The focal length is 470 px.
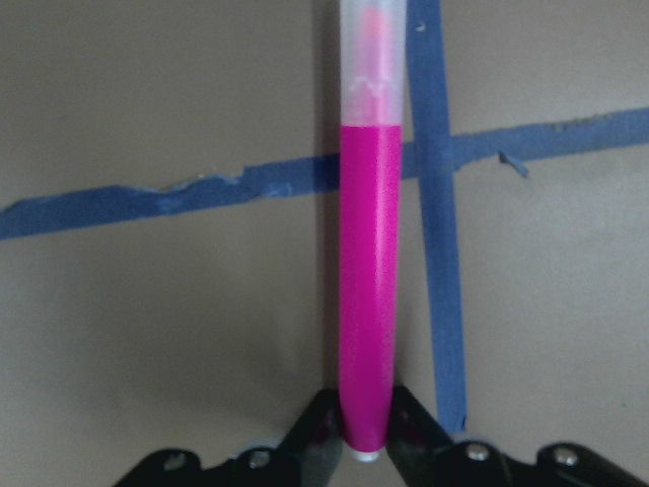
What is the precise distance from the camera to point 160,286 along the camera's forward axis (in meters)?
0.14

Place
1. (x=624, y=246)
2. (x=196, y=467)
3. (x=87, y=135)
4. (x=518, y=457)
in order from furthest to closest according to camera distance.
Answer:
1. (x=518, y=457)
2. (x=624, y=246)
3. (x=87, y=135)
4. (x=196, y=467)

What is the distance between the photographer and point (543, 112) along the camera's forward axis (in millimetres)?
130

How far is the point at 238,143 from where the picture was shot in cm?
12.6

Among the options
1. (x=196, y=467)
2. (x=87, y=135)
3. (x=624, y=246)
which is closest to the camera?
(x=196, y=467)

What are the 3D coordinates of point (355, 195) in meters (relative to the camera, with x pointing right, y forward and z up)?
(0.007, 0.119, 0.012)

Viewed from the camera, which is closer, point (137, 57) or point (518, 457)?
point (137, 57)

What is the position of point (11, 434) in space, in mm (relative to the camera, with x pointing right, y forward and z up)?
(-99, 147, -60)

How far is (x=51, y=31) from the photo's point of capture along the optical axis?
11.5 centimetres

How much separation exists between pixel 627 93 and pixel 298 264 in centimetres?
10.3

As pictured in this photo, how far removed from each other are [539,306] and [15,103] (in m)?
0.16

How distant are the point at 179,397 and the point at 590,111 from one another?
0.15 metres

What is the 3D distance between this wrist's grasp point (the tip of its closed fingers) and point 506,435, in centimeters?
5.0

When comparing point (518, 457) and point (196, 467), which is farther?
point (518, 457)

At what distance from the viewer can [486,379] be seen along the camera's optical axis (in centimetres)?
15.3

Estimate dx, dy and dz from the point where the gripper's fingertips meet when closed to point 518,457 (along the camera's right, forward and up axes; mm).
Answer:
(55, 3, -17)

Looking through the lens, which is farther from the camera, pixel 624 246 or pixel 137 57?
pixel 624 246

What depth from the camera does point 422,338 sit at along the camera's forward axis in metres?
0.15

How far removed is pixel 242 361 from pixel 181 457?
4.7 cm

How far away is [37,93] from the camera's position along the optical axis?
119 mm

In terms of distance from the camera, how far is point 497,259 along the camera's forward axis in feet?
0.46

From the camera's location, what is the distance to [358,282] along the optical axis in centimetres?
12.5

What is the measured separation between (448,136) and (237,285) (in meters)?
0.07

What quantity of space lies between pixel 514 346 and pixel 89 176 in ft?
0.45

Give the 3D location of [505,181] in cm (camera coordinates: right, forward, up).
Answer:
(5.1, 13.5, 1.8)

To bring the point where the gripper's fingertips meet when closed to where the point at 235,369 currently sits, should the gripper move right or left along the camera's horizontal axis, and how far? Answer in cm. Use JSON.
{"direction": "left", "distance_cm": 4.0}
